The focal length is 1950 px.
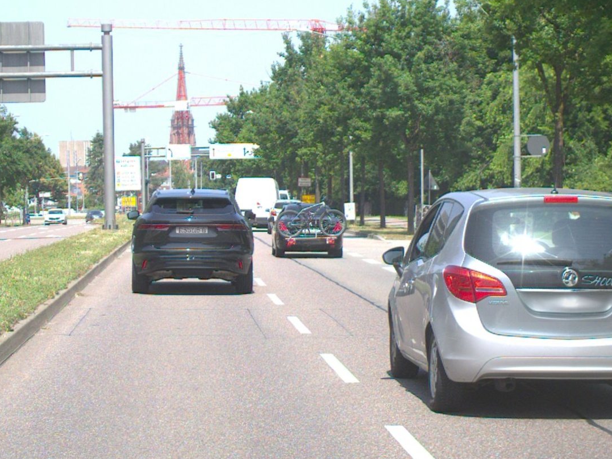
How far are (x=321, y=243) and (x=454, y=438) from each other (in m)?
36.6

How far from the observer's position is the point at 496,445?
12.1 m

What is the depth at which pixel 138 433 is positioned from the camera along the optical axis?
1238 cm

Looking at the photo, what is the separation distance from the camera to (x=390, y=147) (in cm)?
7836

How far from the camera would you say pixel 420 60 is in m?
74.3

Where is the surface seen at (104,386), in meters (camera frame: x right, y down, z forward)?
(-1.60, 1.24, 15.41)

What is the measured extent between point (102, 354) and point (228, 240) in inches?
432

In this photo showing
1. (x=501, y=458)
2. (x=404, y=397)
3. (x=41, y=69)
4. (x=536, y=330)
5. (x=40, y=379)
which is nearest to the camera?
(x=501, y=458)

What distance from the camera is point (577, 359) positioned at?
1258cm

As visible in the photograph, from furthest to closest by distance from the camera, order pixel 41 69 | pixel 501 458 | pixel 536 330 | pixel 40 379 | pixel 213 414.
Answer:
1. pixel 41 69
2. pixel 40 379
3. pixel 213 414
4. pixel 536 330
5. pixel 501 458

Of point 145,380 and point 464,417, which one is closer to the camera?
point 464,417

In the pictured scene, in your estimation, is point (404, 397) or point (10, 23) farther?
point (10, 23)

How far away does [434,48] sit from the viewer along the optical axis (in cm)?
7447

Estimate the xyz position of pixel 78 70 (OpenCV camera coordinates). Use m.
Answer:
(-8.48, -5.92, 72.42)

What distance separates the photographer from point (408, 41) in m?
74.2

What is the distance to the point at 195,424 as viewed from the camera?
13039 millimetres

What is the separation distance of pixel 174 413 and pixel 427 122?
211ft

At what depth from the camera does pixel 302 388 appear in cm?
1540

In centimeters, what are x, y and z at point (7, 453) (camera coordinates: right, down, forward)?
(-176, 131, 1142)

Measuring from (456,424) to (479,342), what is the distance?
651 mm

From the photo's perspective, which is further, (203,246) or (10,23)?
(10,23)

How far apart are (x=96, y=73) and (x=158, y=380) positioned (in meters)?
57.3

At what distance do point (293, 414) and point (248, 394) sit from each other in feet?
5.17
